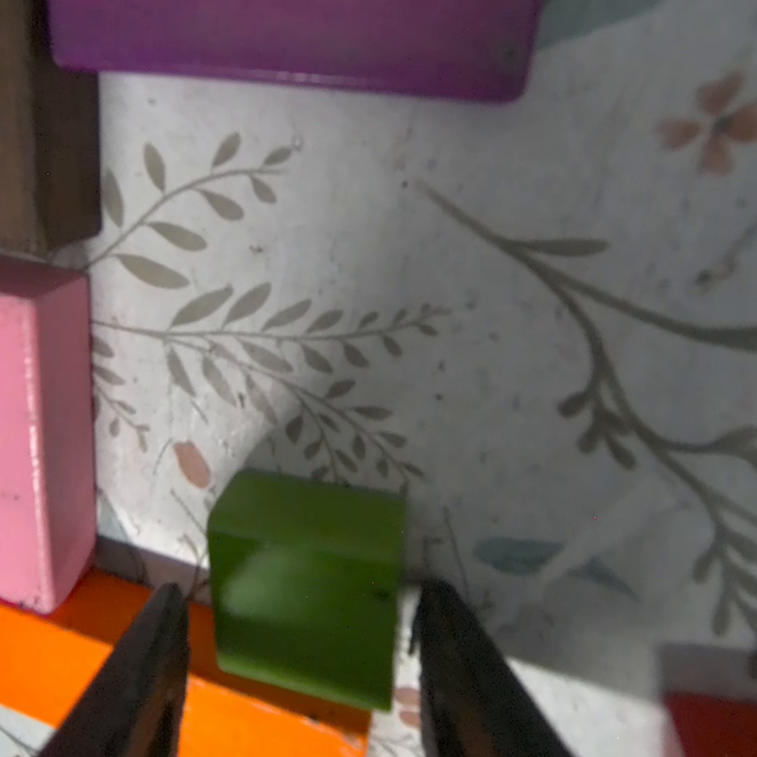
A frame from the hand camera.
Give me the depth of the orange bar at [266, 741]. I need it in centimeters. 9.7 centimeters
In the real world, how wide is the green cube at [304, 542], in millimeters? 29 millimeters
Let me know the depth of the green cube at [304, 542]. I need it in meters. 0.081 meters
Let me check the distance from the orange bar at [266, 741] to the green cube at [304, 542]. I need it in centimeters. 4.3 centimeters
